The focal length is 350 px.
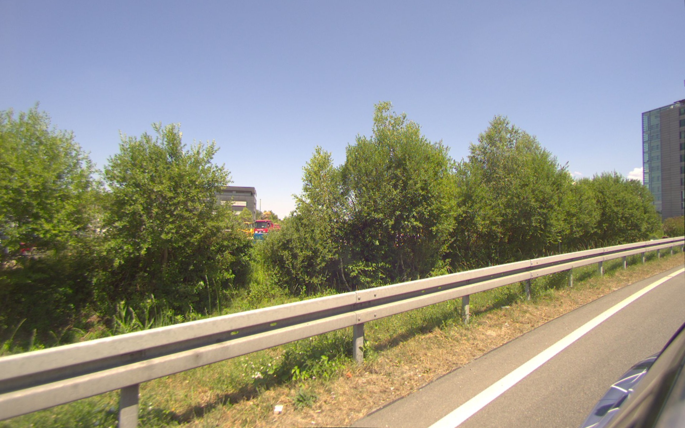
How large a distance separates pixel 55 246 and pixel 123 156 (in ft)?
13.9

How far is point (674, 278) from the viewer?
8.36 metres

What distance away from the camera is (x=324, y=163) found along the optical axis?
1741cm

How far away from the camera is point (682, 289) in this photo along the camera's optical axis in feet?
23.5

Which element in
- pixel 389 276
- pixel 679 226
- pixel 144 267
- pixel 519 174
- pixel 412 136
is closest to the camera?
pixel 144 267

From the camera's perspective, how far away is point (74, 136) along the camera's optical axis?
10678 mm

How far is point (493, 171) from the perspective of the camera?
24.8 metres

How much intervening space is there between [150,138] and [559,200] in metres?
26.2

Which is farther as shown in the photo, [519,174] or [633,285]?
[519,174]

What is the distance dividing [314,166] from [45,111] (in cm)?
1005

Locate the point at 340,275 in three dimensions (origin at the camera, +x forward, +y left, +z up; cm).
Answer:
(1914, -15, -341)

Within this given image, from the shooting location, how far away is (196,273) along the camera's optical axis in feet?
45.7

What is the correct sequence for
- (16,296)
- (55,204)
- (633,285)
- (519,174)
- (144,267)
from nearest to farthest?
(633,285), (55,204), (16,296), (144,267), (519,174)

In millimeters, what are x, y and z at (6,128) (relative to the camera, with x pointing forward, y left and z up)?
(9770, 9146, 2151)

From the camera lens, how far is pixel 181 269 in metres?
12.8

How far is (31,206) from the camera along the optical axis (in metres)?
9.23

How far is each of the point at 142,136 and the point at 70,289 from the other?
18.2ft

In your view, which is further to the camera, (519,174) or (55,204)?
(519,174)

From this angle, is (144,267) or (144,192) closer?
(144,192)

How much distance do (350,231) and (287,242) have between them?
335 centimetres

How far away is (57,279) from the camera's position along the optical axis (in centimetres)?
1161

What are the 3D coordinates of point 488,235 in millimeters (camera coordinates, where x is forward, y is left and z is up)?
(26187, -11176, -1820)

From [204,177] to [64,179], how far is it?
430 centimetres
